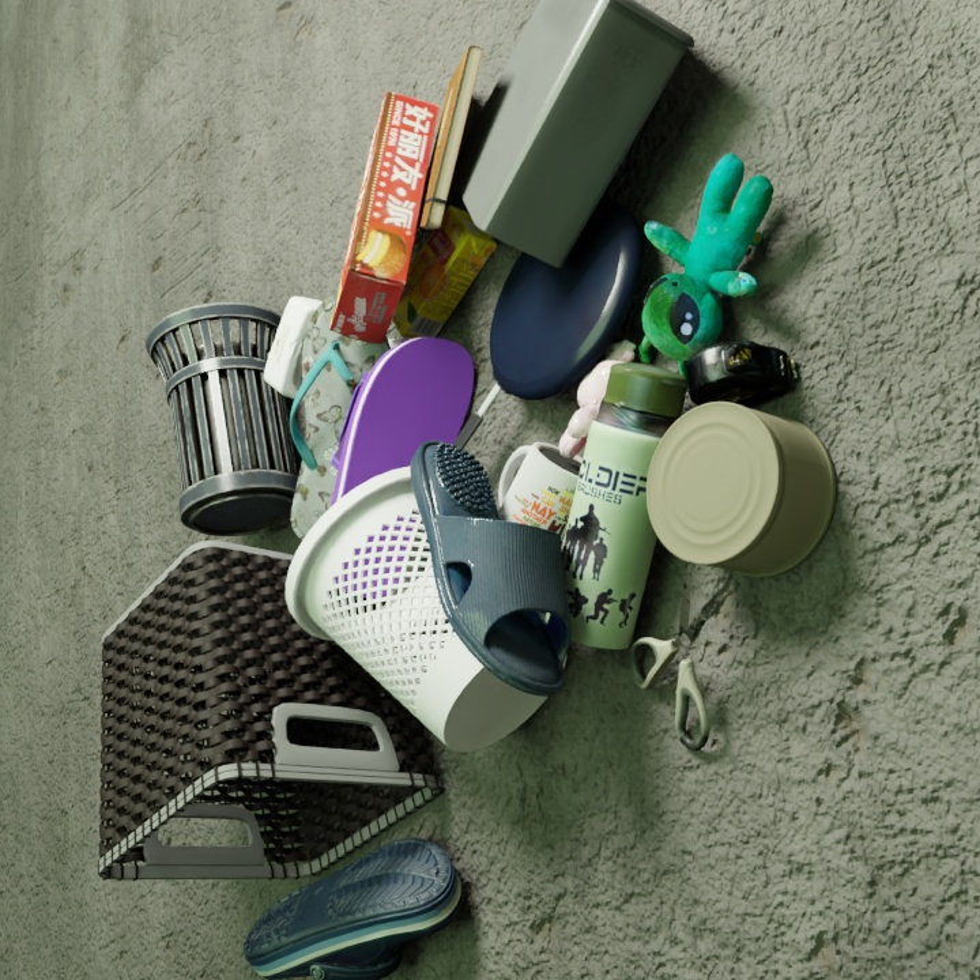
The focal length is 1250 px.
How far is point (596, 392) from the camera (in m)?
1.058
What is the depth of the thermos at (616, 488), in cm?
102.9
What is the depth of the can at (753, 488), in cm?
95.7
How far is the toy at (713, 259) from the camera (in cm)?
102.2
